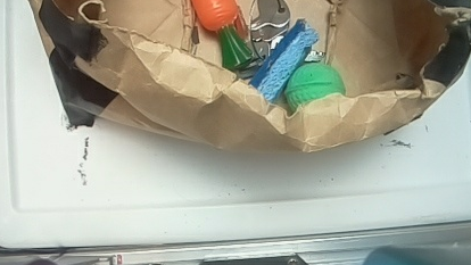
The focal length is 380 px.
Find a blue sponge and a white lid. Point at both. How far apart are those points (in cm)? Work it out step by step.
Blue sponge: at (286, 59), depth ≈ 25.4 cm
White lid: at (234, 184), depth ≈ 29.9 cm
Offset across the image ≈ 9.4 cm
Depth offset = 29.9 - 25.4 = 4.5 cm
Total distance = √(offset across the image² + depth offset²) = √(9.4² + 4.5²) = 10.4 cm
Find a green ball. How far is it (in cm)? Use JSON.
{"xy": [314, 83], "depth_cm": 24.6}
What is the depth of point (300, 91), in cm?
24.8
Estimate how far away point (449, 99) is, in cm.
29.7
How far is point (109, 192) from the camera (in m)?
0.30
